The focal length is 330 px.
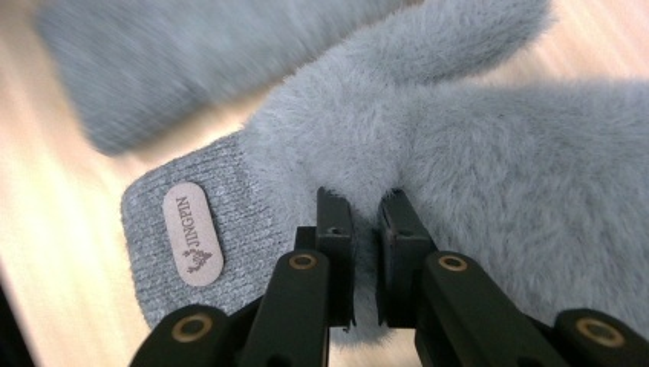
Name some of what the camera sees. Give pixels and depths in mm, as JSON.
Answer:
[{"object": "label", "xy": [193, 236], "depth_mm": 99}]

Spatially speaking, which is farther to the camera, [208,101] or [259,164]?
[208,101]

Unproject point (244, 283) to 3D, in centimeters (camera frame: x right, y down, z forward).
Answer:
(-2.3, 2.9, 9.6)

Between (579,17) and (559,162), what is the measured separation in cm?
10.9

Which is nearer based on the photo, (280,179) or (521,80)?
(280,179)

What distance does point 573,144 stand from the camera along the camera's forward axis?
9.8cm

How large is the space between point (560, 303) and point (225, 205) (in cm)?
10.2

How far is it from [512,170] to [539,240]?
0.022m

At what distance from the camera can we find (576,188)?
96mm

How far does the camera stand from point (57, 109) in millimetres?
186

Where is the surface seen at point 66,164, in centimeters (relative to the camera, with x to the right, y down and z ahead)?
(-14.2, -1.1, 18.2)

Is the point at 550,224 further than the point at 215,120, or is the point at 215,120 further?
the point at 215,120

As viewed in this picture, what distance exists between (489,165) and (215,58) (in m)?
0.122

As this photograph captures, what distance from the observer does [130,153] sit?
178mm

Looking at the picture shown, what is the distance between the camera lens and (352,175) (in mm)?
94

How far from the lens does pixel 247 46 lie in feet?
0.487

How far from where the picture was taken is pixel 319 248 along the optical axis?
0.075 m

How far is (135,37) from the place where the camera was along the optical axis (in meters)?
0.152
